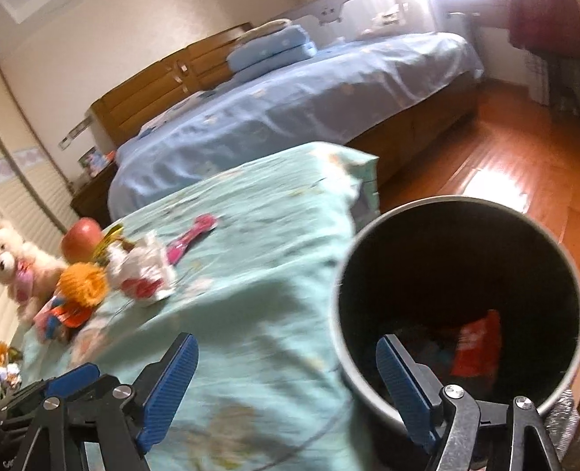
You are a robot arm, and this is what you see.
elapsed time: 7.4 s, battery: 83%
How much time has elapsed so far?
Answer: 7.4 seconds
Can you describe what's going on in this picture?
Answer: A gripper reaches into a bedroom scene where a cloth-covered table holds a small pile of colorful items beside a dark round bin, with a bed behind them.
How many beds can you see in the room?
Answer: There is one bed.
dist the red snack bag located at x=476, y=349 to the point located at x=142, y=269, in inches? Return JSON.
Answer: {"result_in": 12}
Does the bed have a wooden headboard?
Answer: Yes, it does.
